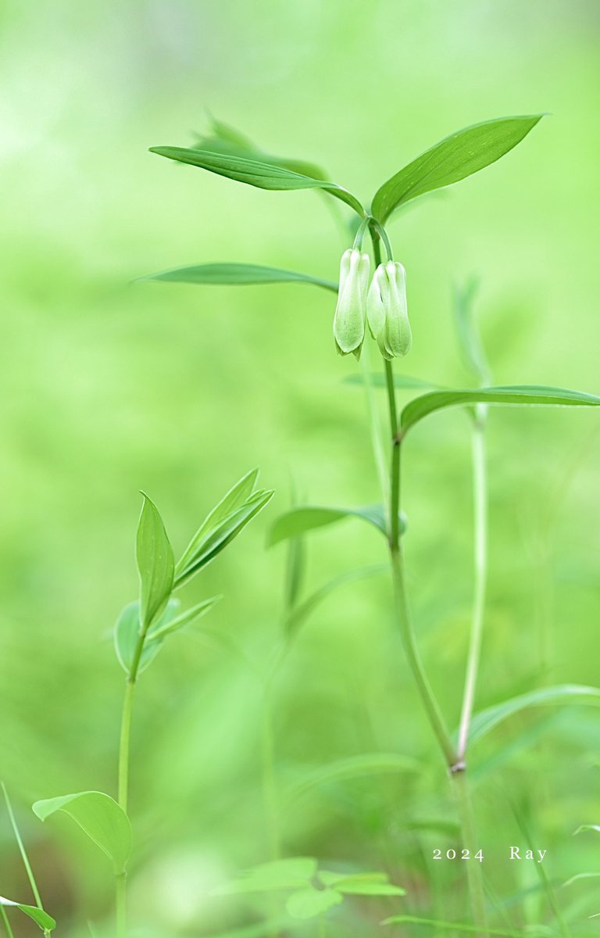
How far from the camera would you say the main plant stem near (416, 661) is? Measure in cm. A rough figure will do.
22

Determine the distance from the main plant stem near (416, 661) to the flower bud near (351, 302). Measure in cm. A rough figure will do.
8

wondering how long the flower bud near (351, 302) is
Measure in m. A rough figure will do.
0.02

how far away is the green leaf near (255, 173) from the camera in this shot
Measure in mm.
189

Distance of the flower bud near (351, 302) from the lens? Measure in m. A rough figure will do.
0.20

